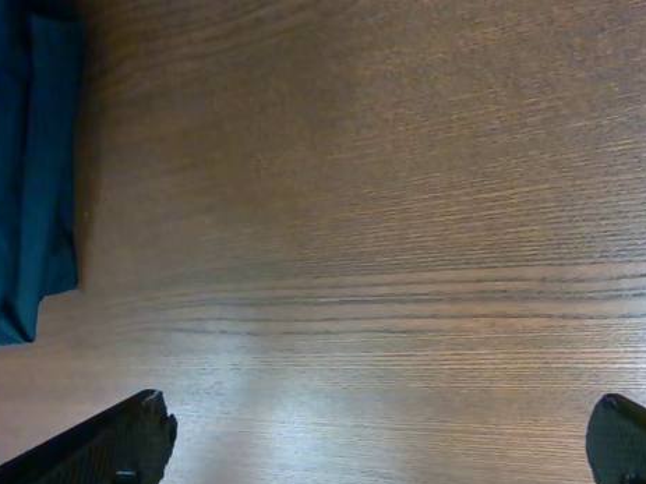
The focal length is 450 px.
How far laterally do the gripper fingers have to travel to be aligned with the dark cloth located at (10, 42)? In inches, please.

8.3 inches left

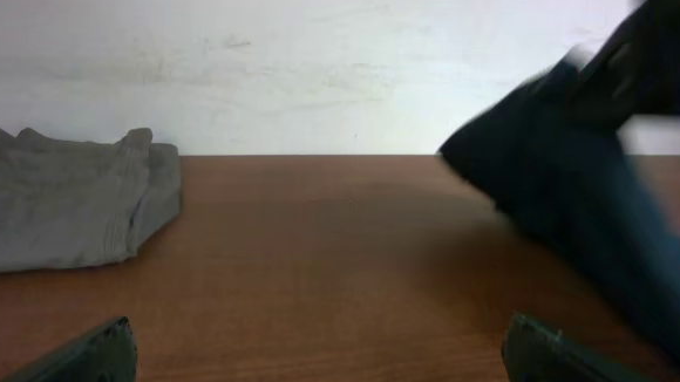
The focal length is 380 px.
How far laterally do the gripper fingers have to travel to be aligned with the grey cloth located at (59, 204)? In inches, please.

11.4 inches left

